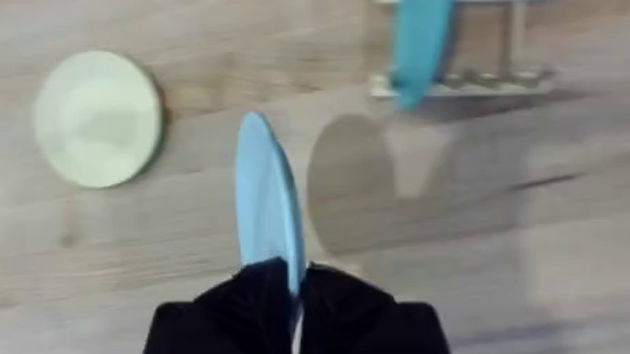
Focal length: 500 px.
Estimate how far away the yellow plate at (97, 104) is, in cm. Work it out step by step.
Actual size ≈ 11.3 cm
Edges: (98, 52), (98, 186)
Size in the image = 186 − 52 = 134 px
Depth = focal length × actual size ÷ size in the image = 500 × 11.3 ÷ 134 = 42.2 cm
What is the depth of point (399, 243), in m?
0.405
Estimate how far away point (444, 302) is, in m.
0.404
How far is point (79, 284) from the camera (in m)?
0.455
